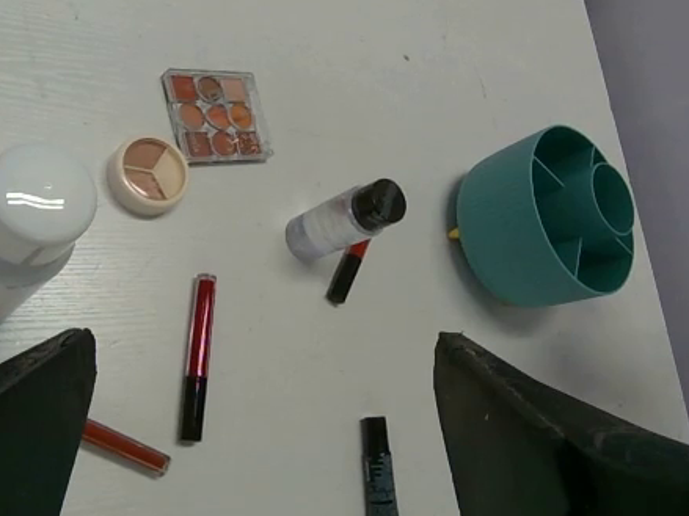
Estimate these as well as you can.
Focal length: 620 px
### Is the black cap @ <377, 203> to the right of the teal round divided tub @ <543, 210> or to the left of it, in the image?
left

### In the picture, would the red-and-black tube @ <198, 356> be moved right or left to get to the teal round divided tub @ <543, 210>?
right

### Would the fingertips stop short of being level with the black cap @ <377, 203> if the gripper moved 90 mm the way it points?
Yes

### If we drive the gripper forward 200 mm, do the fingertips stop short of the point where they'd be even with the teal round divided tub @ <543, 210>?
Yes

